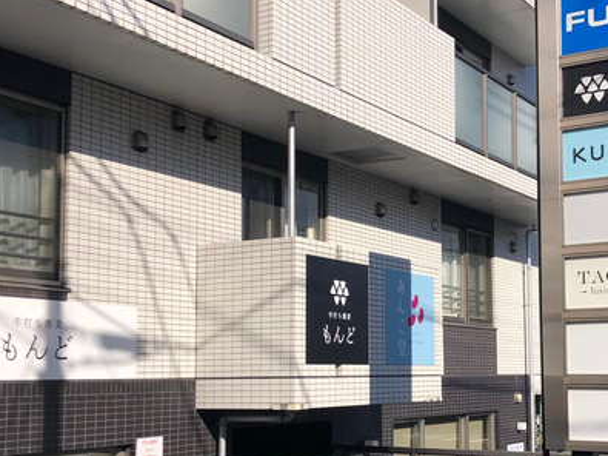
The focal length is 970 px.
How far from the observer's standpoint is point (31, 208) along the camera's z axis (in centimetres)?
853

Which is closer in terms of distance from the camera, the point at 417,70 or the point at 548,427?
the point at 548,427

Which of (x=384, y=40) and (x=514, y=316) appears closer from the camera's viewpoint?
(x=384, y=40)

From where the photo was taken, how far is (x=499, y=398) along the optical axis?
15.5 m

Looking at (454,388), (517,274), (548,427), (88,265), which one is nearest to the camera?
(548,427)

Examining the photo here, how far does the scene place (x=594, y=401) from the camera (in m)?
7.14

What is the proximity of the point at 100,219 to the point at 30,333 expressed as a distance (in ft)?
4.41

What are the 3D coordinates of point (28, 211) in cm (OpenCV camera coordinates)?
(-233, -13, 850)

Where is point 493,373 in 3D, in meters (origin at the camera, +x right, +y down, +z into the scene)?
(3.02, 2.32, 15.24)

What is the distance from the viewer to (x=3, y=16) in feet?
25.3

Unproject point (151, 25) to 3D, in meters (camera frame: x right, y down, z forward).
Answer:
(-1.24, -1.66, 8.13)

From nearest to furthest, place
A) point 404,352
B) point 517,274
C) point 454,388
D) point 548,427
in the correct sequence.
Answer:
point 548,427 → point 404,352 → point 454,388 → point 517,274

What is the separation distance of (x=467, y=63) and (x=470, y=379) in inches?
187

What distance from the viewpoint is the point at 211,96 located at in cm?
962

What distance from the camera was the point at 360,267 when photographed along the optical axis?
10034mm

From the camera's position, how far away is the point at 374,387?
10273mm

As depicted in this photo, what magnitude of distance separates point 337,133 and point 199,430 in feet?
11.9

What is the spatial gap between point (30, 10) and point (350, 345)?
14.4ft

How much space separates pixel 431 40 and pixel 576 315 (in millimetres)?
6046

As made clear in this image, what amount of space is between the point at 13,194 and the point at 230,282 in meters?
2.25

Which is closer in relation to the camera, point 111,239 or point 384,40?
point 111,239

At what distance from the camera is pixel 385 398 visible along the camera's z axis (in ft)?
34.4

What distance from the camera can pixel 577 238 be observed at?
290 inches
